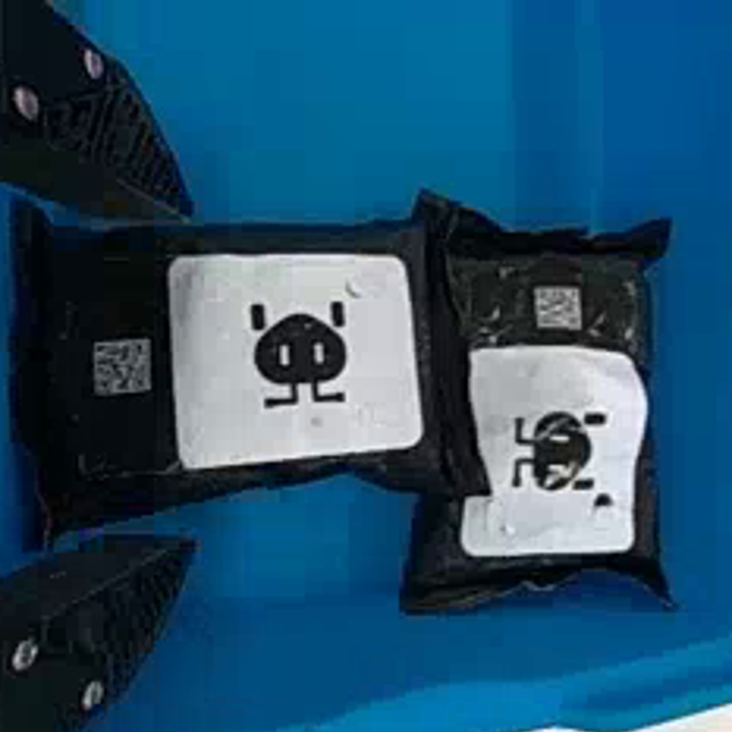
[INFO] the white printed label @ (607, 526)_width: 5 centimetres
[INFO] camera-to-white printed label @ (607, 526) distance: 22 centimetres
